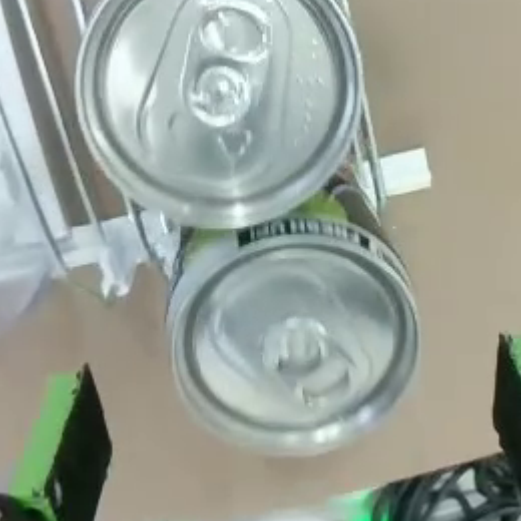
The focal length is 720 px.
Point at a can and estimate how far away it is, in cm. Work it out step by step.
Pixel: (217, 89)
Endpoints: (77, 82), (361, 82)
Size in pixels = 361 − 77 = 284 px
Real size ≈ 5.4 cm
Depth = focal length × real size ÷ size in pixels = 720 × 5.4 ÷ 284 = 13.7 cm
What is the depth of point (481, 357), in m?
0.328
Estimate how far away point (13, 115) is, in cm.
27.3
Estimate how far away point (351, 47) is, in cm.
13.4
